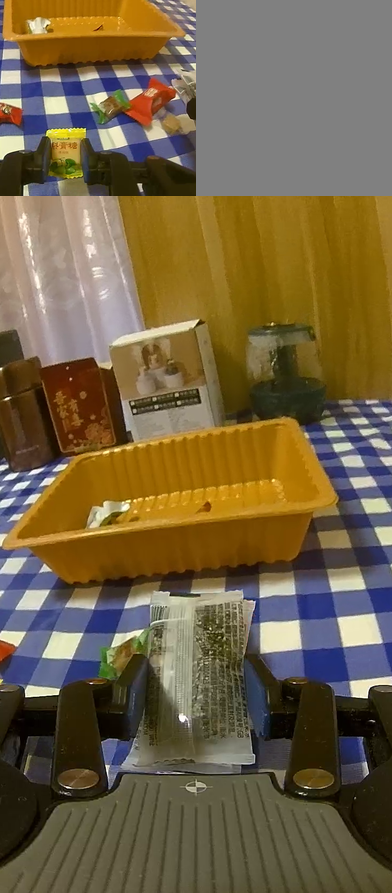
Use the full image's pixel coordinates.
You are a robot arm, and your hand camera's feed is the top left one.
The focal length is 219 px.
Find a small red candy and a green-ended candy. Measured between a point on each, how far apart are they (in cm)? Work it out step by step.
Small red candy: at (4, 112), depth ≈ 23.0 cm
Green-ended candy: at (110, 107), depth ≈ 25.5 cm
Difference across the image ≈ 12.0 cm
Depth difference = 25.5 − 23.0 = 2.5 cm
Total distance = √(difference across the image² + depth difference²) = √(12.0² + 2.5²) = 12.3 cm
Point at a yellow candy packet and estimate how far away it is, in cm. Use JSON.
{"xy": [65, 153], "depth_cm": 13.7}
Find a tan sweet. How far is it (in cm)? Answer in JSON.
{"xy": [170, 124], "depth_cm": 24.1}
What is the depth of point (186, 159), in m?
0.22
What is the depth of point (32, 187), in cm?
18.6
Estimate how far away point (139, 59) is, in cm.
35.7
